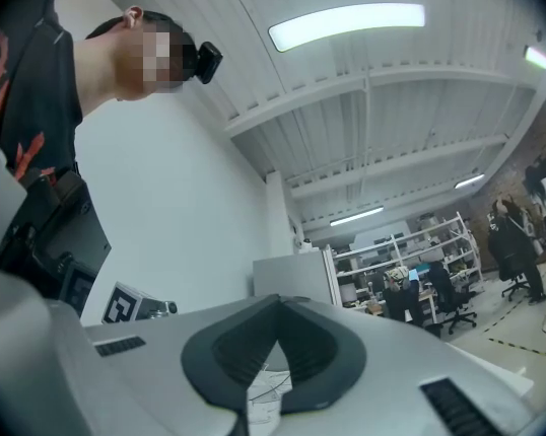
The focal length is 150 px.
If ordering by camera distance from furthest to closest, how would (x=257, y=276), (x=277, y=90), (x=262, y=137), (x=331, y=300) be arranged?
1. (x=262, y=137)
2. (x=277, y=90)
3. (x=257, y=276)
4. (x=331, y=300)

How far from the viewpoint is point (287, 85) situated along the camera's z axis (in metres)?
1.21

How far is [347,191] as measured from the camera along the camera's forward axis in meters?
2.86

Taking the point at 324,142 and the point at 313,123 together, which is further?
the point at 324,142

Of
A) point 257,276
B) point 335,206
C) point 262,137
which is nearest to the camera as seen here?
point 257,276

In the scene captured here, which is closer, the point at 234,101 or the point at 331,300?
the point at 331,300

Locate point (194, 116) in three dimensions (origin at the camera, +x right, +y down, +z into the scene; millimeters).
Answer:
(-649, -841, 1052)

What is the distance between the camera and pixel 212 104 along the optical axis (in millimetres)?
1308

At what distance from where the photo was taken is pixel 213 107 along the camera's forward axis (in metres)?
1.33

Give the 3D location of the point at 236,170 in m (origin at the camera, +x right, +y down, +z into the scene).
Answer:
(-0.367, -0.480, 1.503)

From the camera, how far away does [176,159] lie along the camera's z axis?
31.82 inches

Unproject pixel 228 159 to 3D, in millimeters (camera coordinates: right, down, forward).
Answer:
(-431, -569, 1414)

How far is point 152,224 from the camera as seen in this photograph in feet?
1.94

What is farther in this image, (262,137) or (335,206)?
(335,206)

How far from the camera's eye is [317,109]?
1.43m

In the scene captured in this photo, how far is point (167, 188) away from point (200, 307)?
64.6 centimetres

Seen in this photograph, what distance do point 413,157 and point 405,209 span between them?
6.578 feet

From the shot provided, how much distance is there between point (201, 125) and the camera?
1.12m

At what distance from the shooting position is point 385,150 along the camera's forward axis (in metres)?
1.95

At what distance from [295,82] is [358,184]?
7.087 ft

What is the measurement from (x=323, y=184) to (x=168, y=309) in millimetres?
2574

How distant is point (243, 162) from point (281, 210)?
74.0 centimetres

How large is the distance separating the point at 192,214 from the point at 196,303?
489mm
